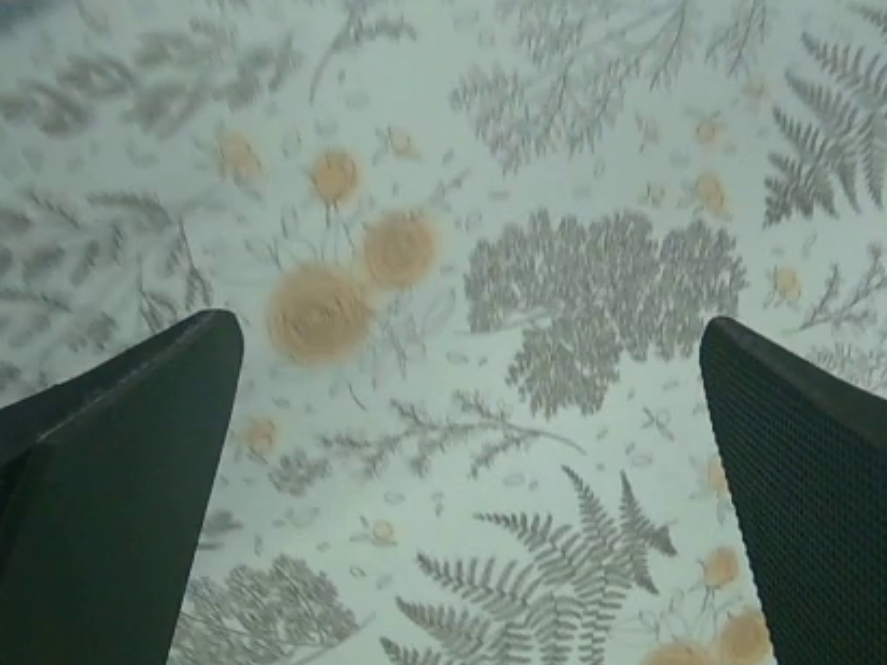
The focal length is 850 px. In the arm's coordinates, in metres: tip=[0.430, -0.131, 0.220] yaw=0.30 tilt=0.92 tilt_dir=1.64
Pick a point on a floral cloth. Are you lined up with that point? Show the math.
Floral cloth: pixel (499, 44)
Where the gripper would land, going straight down: (332, 278)
Offset right in the image ≈ 0.067 m
Offset up in the image ≈ 0.095 m
Image right, in the arm's axes = (cos(yaw), sin(yaw)) = (cos(0.30), sin(0.30)) = (0.955, 0.296)
Image up, in the arm's axes = (-sin(yaw), cos(yaw)) = (-0.296, 0.955)
Move = offset right · image right + offset up · image up = 0.067 · (0.955, 0.296) + 0.095 · (-0.296, 0.955) = (0.036, 0.111) m
New position = tip + move = (0.430, -0.131) + (0.036, 0.111) = (0.466, -0.020) m
Length of the move = √(0.036² + 0.111²) = 0.117 m
Lined up (within 0.02 m)? 0.117 ≥ 0.02, so no
